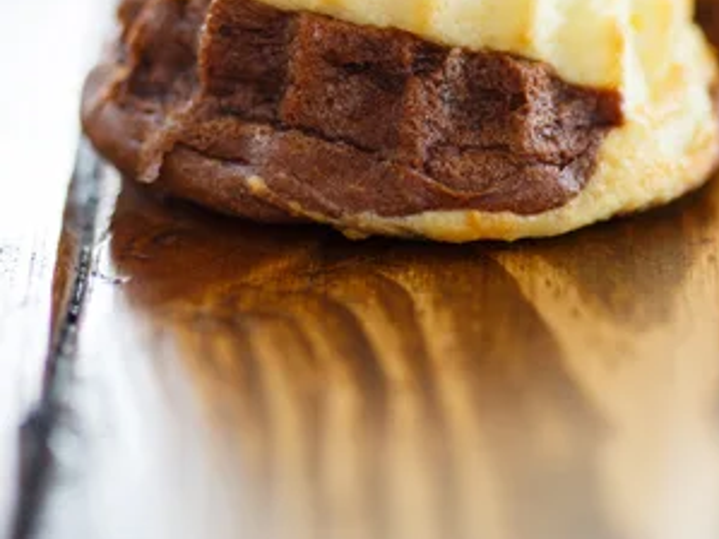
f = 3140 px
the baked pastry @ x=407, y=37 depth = 36 centimetres.
